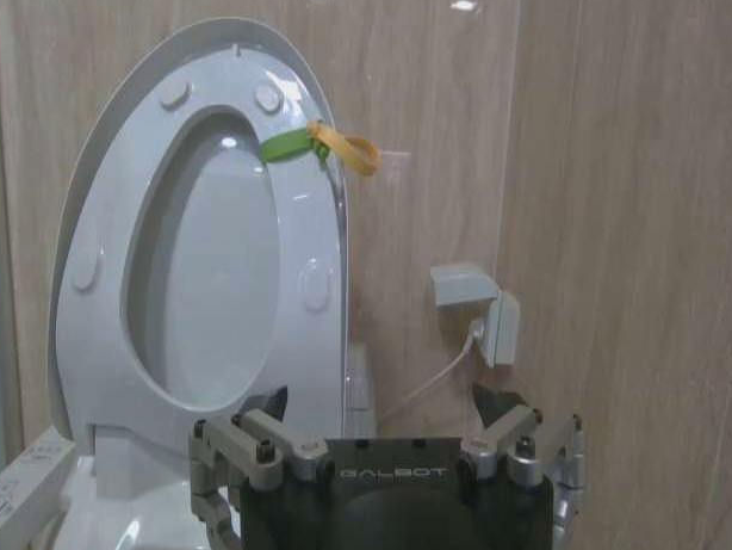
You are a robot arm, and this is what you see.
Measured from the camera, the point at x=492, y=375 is 79 centimetres away.
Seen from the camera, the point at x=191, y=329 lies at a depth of 55 centimetres.
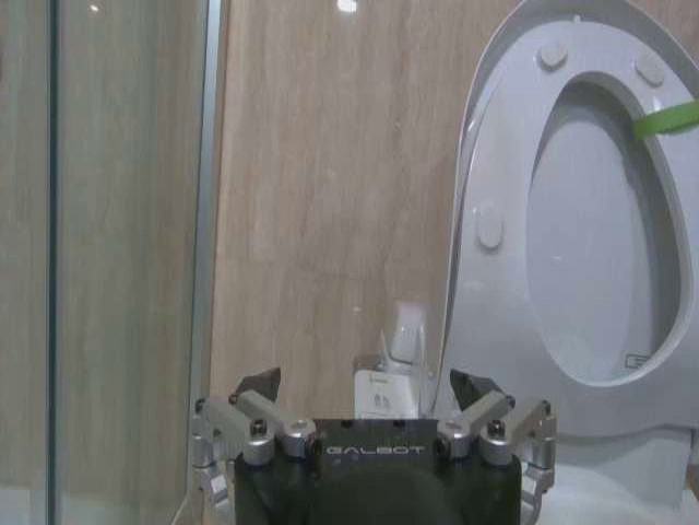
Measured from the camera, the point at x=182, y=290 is 72 centimetres away.
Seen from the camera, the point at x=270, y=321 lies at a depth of 79 centimetres.
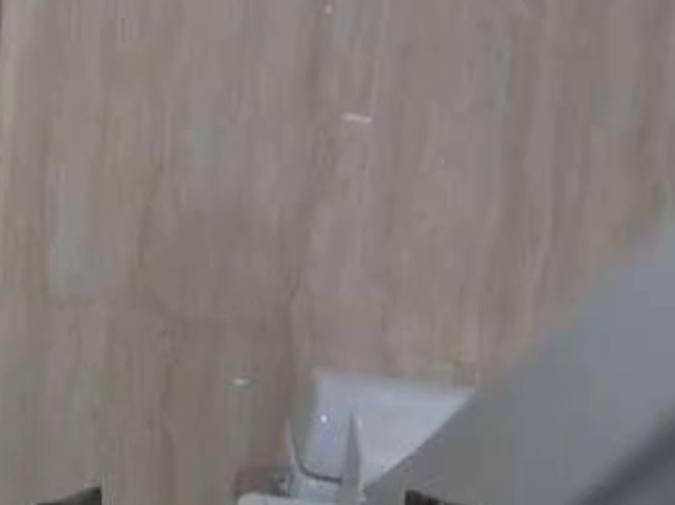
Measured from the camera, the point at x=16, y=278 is 72 centimetres away.
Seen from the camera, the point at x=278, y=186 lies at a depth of 77 centimetres.
